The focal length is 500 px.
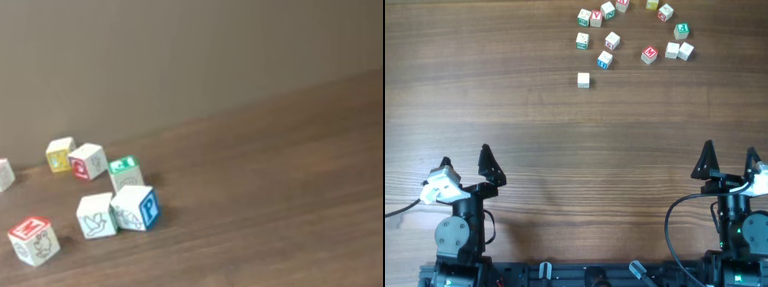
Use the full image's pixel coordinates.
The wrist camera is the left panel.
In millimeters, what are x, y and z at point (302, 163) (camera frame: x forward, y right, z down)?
(493, 104, 19)

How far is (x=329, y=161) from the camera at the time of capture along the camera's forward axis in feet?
1.60

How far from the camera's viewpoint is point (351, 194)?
0.43 m

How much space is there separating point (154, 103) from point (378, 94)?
0.26 meters

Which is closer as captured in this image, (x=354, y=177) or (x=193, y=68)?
(x=354, y=177)

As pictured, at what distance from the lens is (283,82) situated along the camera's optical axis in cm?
65.0

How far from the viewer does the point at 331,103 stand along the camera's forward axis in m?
0.60

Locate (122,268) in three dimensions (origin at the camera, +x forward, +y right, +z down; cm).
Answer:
(40.6, -5.7, 10.2)

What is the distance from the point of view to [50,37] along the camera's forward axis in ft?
1.86

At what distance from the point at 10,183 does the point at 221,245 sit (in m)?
0.30

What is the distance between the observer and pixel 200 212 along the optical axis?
45.5 cm

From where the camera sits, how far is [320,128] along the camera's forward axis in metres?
0.55

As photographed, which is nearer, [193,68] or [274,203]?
[274,203]

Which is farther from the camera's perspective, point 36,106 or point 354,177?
point 36,106

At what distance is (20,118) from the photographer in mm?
601

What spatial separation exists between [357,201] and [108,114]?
32.0 cm

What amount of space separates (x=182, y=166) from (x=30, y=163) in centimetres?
21.6
